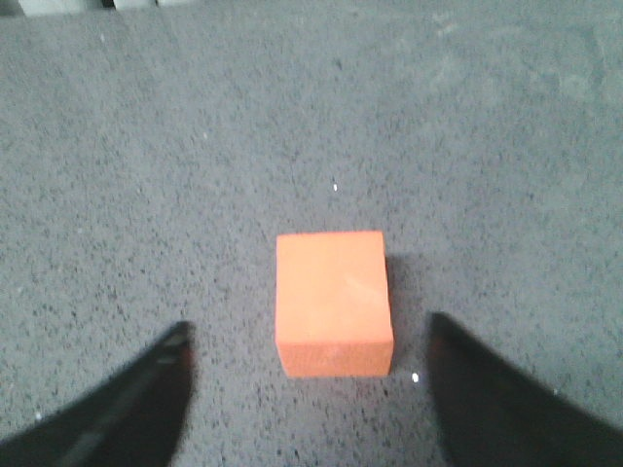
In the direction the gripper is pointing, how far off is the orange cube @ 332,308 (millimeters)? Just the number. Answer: 113
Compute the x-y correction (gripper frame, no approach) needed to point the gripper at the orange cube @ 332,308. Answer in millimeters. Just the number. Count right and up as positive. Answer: (8, -55)
